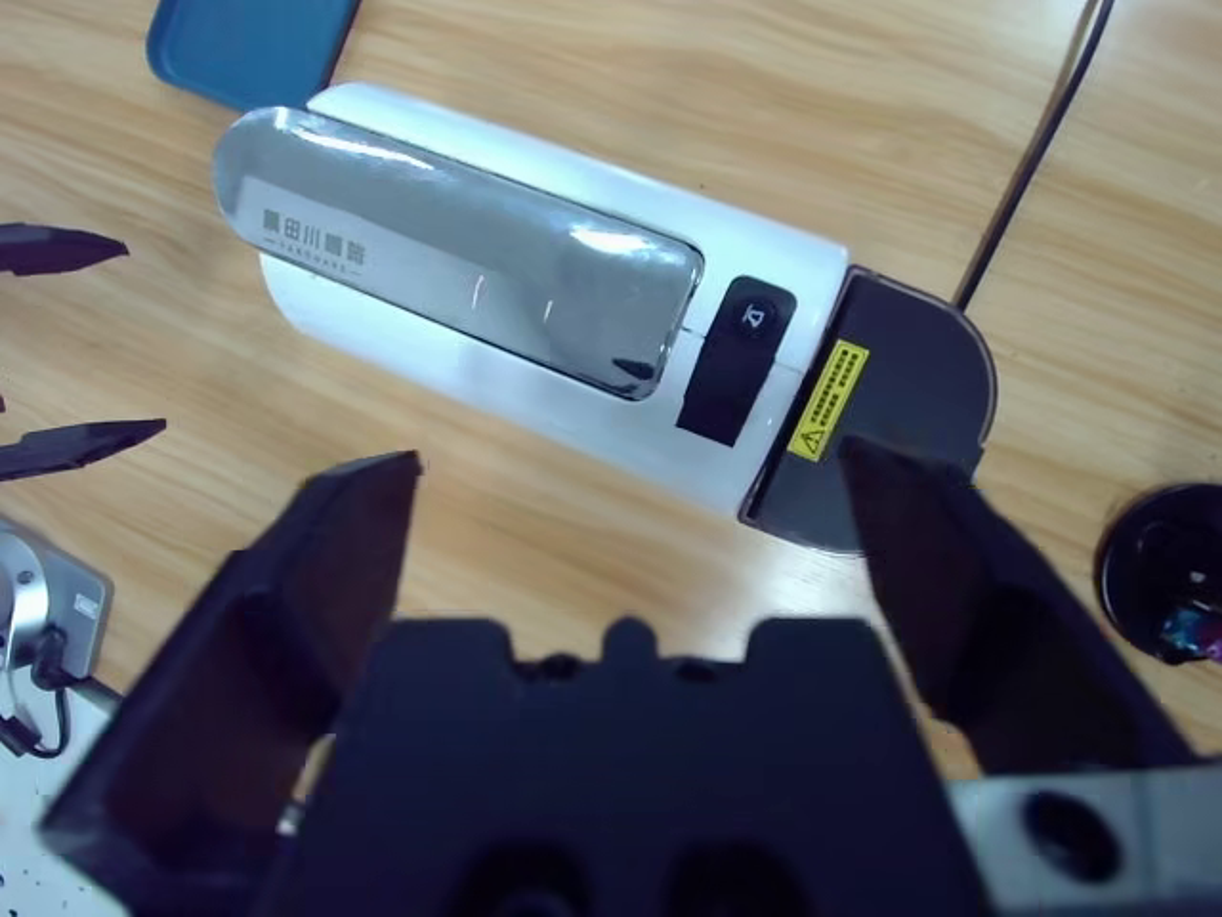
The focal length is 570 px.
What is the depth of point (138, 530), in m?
0.477
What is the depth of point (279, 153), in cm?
18.3
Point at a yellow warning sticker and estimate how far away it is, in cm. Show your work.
Pixel: (842, 371)
Edge pixels: (801, 454), (855, 344)
Apparent size = √((855 - 801)² + (454 - 344)²) = 123 px
Actual size ≈ 4.5 cm
Distance from the camera = focal length × actual size / apparent size = 570 × 4.5 / 123 = 20.9 cm
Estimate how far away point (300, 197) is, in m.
0.184
